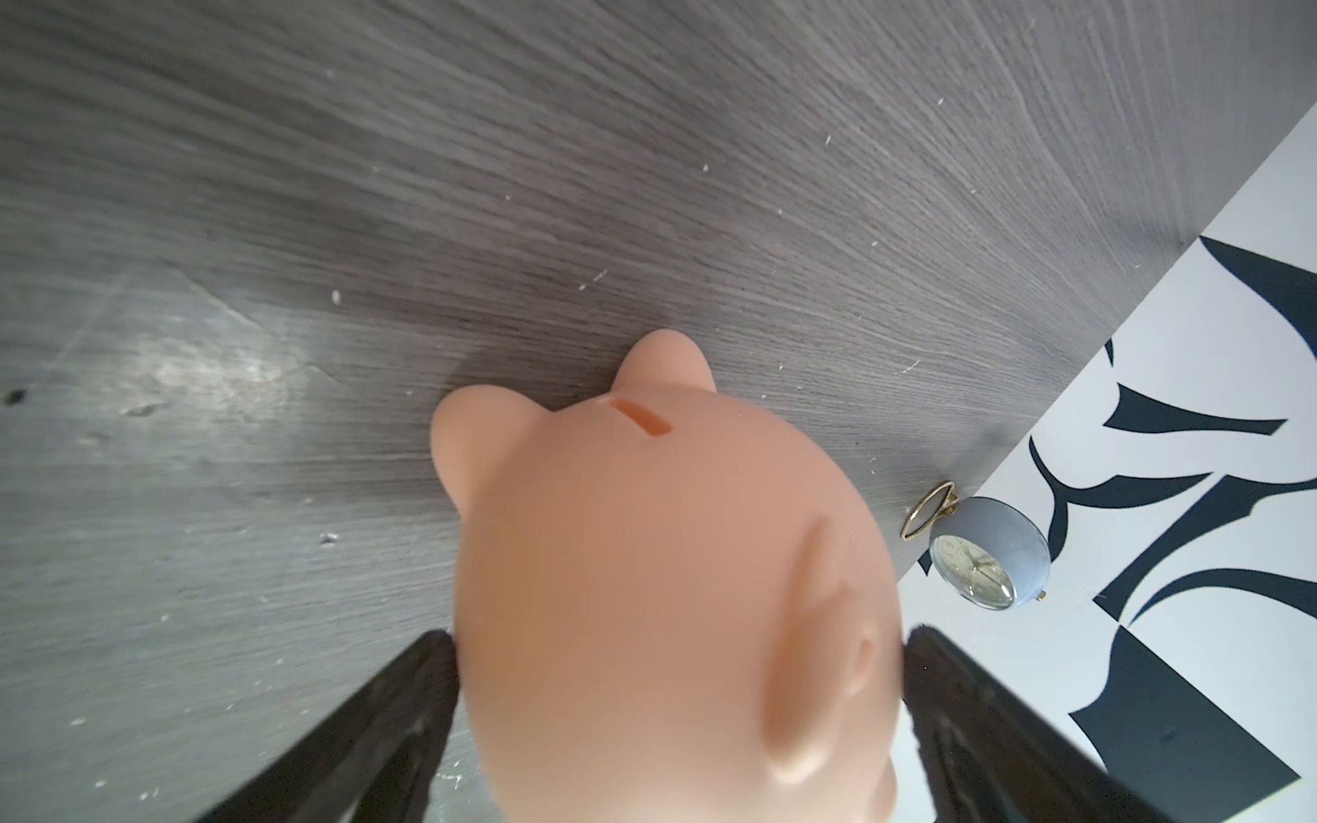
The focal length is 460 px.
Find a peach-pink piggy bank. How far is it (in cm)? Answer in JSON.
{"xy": [679, 618], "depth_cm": 7.6}
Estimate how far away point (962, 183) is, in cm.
18.8
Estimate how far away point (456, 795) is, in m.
0.266
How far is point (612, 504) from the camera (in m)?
0.083
